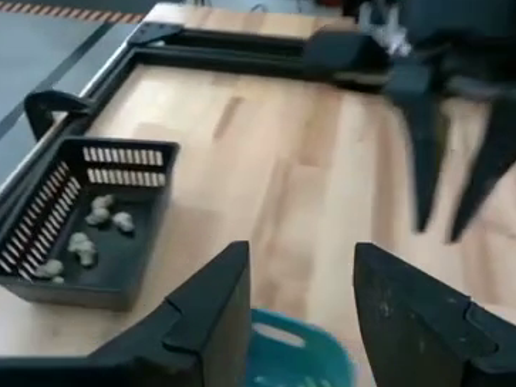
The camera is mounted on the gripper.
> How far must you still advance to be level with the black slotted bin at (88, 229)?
approx. 0.270 m
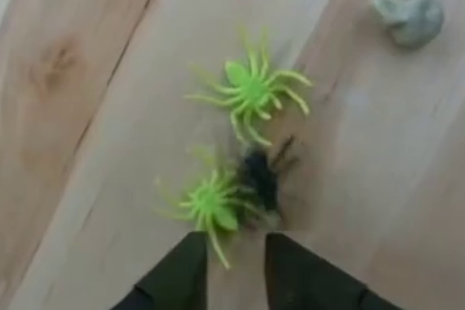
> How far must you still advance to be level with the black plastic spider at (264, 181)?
approx. 0.021 m
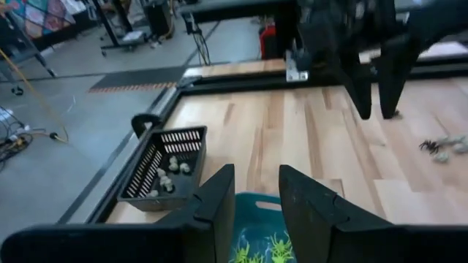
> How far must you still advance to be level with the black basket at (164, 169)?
approx. 0.285 m
